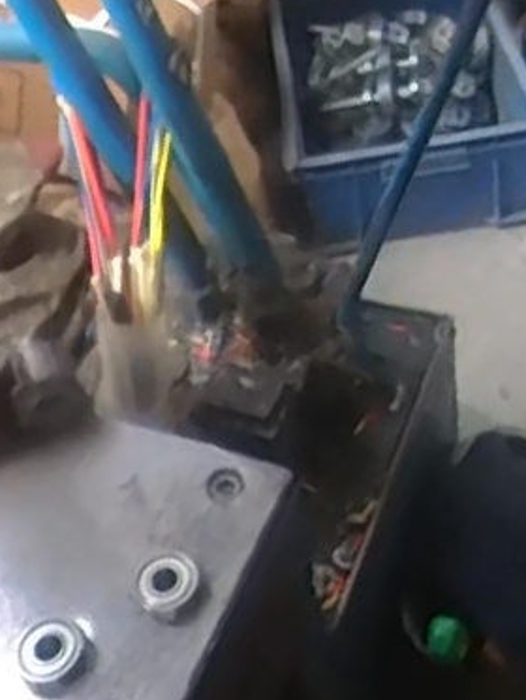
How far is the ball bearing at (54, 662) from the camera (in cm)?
51.3
